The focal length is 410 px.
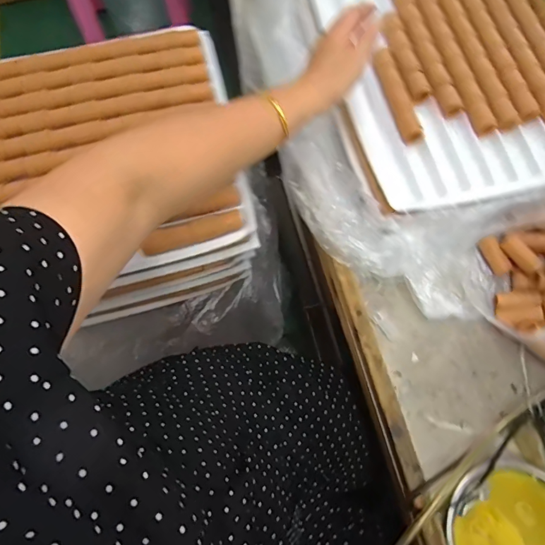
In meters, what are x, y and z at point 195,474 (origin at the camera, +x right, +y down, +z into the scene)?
(-0.061, 0.162, 0.339)

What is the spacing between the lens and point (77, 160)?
1.003 feet

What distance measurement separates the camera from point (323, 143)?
49.1 cm

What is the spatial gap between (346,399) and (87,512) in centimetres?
41.0

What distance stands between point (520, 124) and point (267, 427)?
471 millimetres

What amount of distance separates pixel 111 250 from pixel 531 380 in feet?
1.480

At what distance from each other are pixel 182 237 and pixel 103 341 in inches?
13.04

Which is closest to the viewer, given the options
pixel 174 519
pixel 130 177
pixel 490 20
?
pixel 174 519

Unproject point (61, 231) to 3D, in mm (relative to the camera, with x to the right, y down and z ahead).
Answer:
(-121, -24, 245)

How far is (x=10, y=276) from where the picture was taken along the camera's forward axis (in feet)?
0.651

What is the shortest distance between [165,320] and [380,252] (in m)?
0.398

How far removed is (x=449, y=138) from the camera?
0.488 meters

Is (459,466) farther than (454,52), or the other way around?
(454,52)

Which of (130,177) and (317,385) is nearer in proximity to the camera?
(130,177)

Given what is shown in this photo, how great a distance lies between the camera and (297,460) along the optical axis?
50.5 cm

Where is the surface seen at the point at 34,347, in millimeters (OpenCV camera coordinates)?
(-108, 34, 195)

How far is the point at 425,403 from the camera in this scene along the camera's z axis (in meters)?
0.443

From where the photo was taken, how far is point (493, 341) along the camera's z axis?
0.463 meters

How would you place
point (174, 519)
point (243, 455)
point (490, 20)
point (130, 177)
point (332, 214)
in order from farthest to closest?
point (490, 20)
point (332, 214)
point (243, 455)
point (130, 177)
point (174, 519)

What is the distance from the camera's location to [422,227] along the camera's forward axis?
1.430 feet

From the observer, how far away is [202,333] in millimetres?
703

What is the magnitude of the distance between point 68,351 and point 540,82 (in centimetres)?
77.5

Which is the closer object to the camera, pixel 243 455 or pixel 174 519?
pixel 174 519
